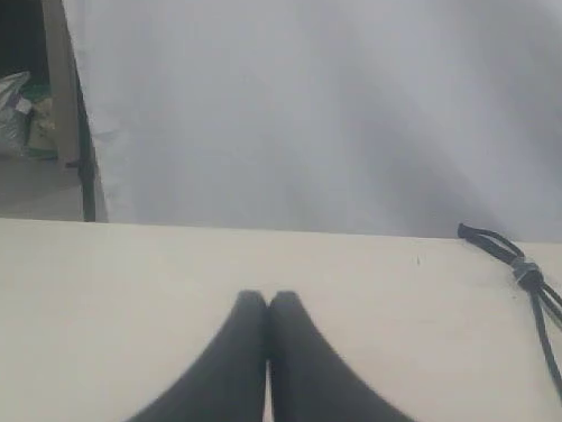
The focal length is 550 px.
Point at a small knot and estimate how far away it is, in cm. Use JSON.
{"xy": [527, 274], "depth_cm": 59.4}
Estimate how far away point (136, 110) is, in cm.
76.1
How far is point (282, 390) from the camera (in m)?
0.079
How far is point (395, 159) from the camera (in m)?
0.781
